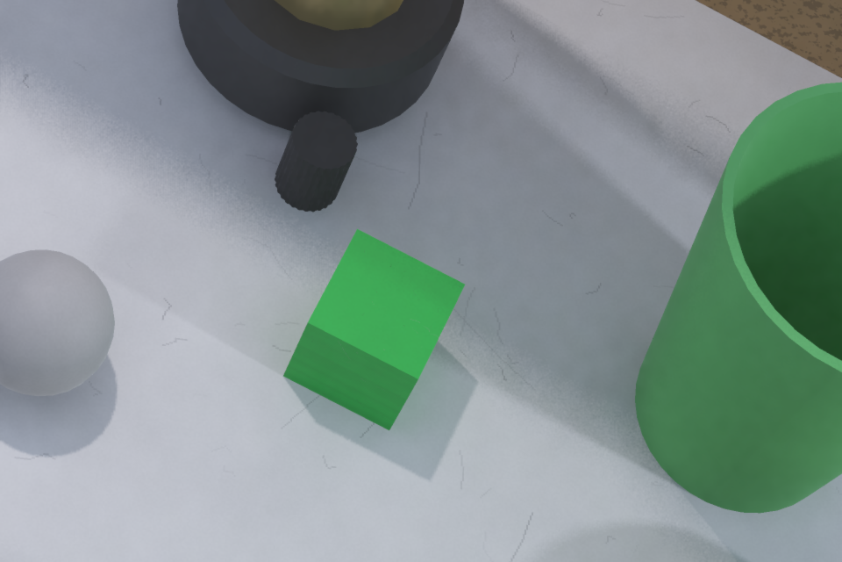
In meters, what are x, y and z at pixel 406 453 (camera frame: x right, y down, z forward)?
(-0.004, 0.049, 0.743)

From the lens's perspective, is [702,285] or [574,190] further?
[574,190]

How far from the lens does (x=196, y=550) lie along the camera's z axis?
71.4 cm

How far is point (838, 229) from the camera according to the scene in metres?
0.747

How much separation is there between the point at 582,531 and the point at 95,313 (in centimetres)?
15.4

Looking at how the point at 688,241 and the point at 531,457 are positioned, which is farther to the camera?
the point at 688,241

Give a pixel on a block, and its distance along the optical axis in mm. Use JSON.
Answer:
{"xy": [374, 329], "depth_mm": 720}

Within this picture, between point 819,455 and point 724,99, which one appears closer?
point 819,455

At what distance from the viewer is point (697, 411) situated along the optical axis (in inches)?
28.41

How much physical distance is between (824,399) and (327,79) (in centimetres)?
17.8

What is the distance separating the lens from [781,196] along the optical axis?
0.735 m

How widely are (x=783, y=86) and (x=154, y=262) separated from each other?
0.716 feet

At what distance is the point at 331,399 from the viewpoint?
2.441 ft

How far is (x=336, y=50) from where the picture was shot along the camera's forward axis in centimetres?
75.9

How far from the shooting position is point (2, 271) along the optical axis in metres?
0.700

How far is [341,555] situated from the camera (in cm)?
72.4

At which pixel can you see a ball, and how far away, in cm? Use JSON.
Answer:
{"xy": [51, 322], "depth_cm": 69.3}

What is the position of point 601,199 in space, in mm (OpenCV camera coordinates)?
(55, -25, 800)

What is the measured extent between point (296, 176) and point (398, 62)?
4.5 cm
